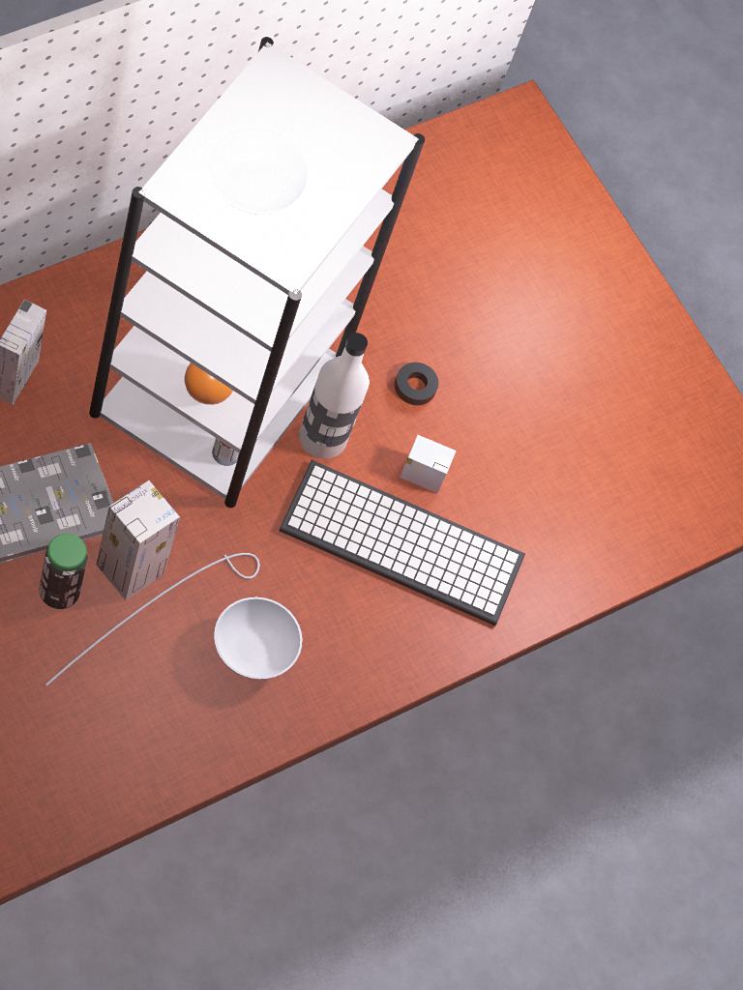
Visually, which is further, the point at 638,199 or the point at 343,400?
the point at 638,199

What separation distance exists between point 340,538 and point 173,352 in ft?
1.246

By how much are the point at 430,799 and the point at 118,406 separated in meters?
0.953

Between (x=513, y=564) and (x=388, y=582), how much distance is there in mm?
196

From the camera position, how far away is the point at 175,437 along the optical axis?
4155mm

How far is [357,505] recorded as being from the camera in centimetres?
415.6

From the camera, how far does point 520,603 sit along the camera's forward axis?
415.2 cm

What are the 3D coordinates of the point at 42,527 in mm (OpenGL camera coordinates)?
(-488, -48, -4041)

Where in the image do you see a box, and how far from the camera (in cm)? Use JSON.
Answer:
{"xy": [136, 539], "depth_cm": 386.0}

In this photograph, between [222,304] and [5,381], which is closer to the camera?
[222,304]

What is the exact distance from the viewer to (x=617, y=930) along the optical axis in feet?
15.128

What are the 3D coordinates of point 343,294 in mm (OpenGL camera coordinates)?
(-40, 291, -3961)

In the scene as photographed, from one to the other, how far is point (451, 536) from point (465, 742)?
0.659 meters

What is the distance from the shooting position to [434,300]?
14.318ft

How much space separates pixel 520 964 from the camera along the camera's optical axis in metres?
4.553

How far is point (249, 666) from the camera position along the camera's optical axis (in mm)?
4020

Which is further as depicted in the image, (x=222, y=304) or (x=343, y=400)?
(x=343, y=400)

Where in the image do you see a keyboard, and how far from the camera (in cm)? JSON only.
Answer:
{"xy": [402, 542], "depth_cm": 414.6}

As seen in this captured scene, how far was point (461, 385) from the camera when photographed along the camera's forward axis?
4.304 metres
